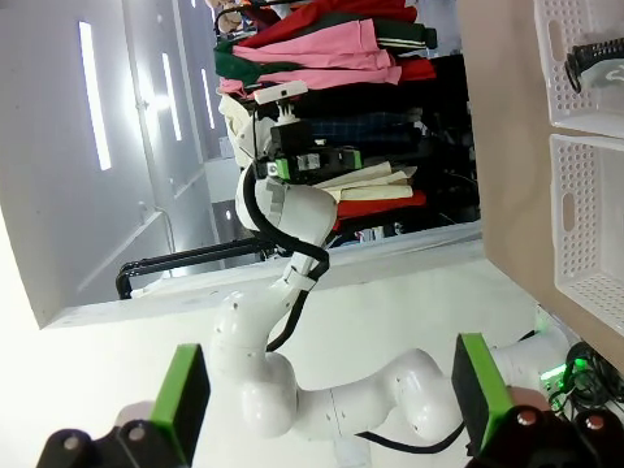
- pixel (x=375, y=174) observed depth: 2.0 metres
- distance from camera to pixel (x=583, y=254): 0.6 metres
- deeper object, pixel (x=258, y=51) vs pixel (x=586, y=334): Pixel (x=258, y=51)
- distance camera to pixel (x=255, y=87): 1.9 metres
